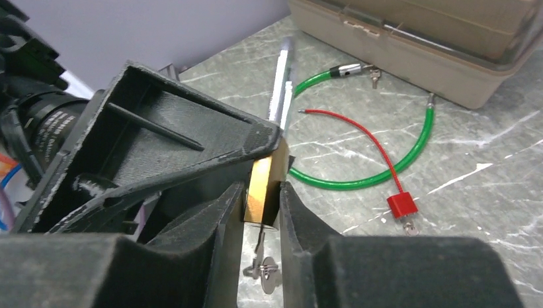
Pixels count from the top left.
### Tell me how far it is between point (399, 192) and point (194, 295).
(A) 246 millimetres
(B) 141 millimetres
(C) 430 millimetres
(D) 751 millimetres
(C) 430 millimetres

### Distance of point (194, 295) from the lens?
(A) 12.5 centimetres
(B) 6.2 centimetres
(B) 6.2 centimetres

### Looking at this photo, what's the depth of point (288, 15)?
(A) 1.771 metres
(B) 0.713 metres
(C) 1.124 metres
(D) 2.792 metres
(B) 0.713 metres

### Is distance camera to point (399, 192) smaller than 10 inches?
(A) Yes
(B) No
(B) No

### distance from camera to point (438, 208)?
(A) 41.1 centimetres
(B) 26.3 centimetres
(A) 41.1 centimetres

